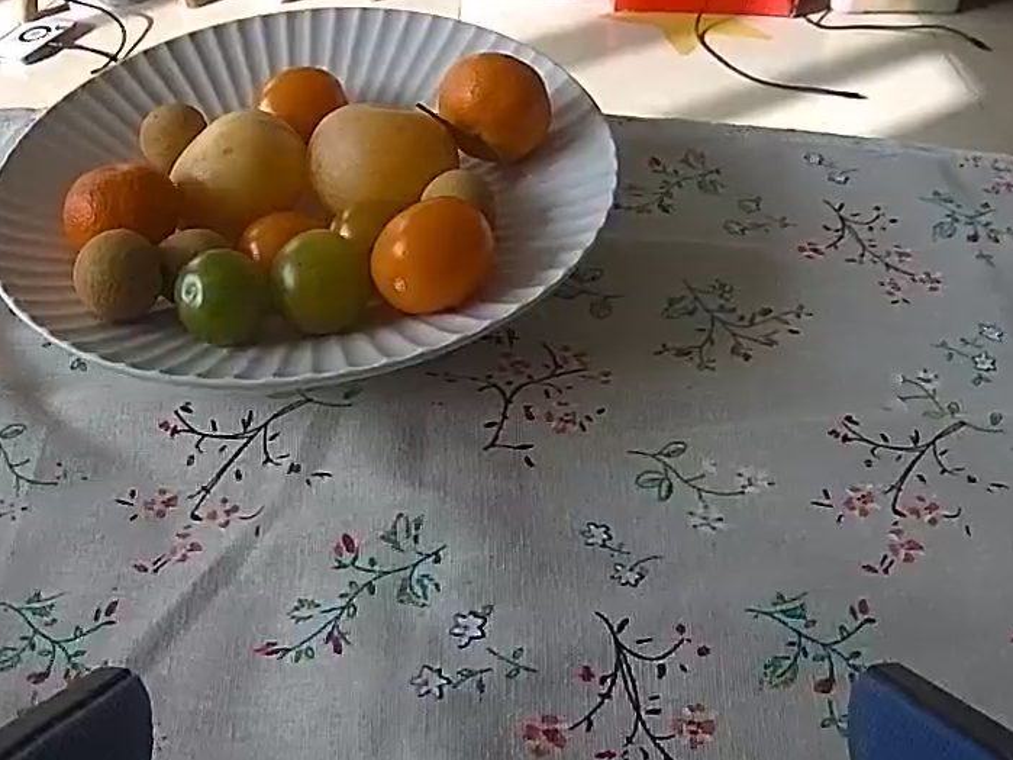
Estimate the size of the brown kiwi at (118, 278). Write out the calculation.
Real size ~ 2.7 cm
Edge pixels: (118, 231), (118, 324)
Size in the image = 324 - 231 = 93 px
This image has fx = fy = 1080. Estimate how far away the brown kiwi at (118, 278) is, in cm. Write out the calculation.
Distance from the camera = focal length * real size / size in the image = 1080 * 2.7 / 93 = 31.4 cm
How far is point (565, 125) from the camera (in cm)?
35.9
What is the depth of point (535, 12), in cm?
118.9
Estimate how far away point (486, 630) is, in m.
0.258
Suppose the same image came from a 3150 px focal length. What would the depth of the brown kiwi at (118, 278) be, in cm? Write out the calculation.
Distance from the camera = focal length * real size / size in the image = 3150 * 2.7 / 93 = 91.5 cm
